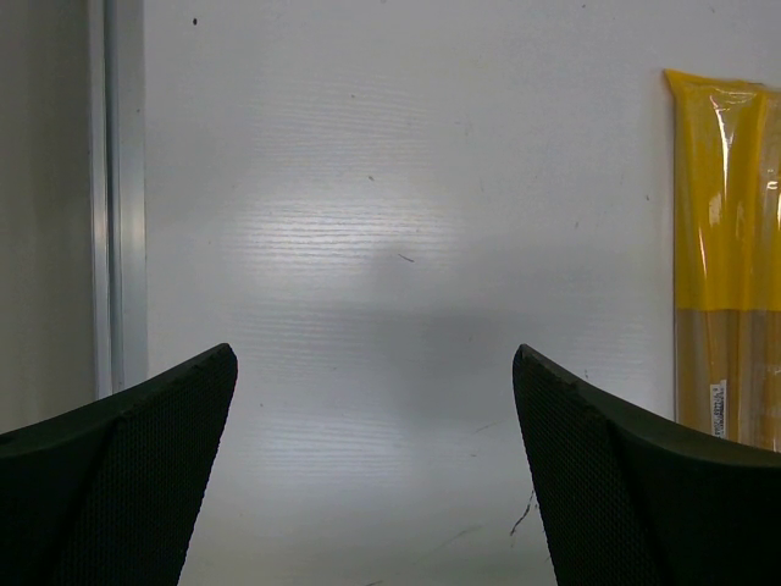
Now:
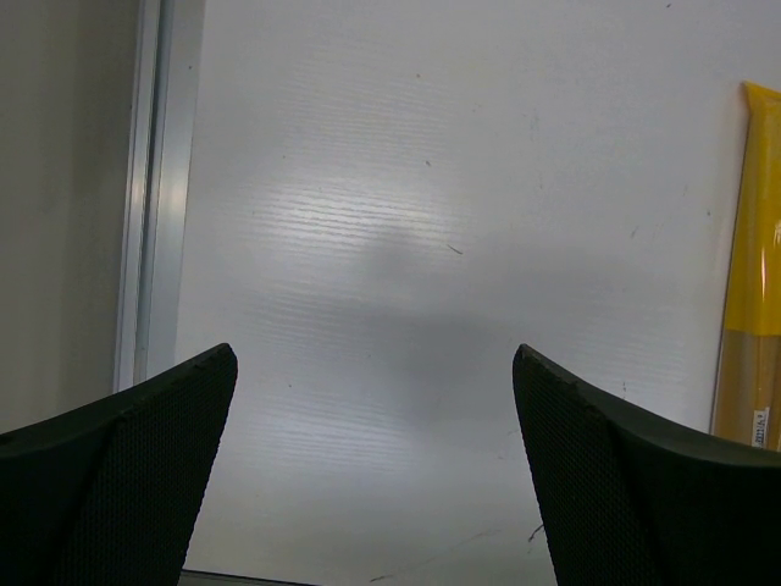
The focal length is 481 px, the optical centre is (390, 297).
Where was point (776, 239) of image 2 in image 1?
[712, 217]
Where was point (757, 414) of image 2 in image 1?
[713, 388]
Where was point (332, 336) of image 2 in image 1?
[297, 352]
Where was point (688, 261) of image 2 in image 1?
[634, 246]
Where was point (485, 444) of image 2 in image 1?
[456, 444]
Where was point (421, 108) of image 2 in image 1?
[359, 126]
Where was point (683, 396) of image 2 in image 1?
[645, 377]
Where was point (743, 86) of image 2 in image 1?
[664, 73]
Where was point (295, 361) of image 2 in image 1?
[264, 381]
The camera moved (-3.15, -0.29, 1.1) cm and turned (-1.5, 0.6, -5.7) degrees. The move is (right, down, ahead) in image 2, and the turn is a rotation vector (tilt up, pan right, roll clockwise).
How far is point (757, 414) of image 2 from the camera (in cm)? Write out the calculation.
Match in image 1: (713, 388)
Lens distortion: small
With the camera's turn undone = (713, 388) rotated by (1.5, -0.6, 5.7) degrees = (694, 405)
Parallax in x = 694 - 757 = -63 px
Pixels from centre = 694 - 390 = 304 px
Depth = (focal length * move right - pixels from centre * move ahead) / parallax = (481 * (-3.15) - 304 * 1.1) / (-63) = (-1515.15 - 334.4) / (-63) = -1849.55 / (-63) = 29.4 cm
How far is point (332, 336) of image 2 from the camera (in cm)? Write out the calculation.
Match in image 1: (297, 352)
Lens distortion: small
With the camera's turn undone = (297, 352) rotated by (1.5, -0.6, 5.7) degrees = (288, 330)
Parallax in x = 288 - 332 = -44 px
Pixels from centre = 288 - 390 = -102 px
Depth = (focal length * move right - pixels from centre * move ahead) / parallax = (481 * (-3.15) - (-102) * 1.1) / (-44) = (-1515.15 - (-112.2)) / (-44) = -1402.95 / (-44) = 31.9 cm
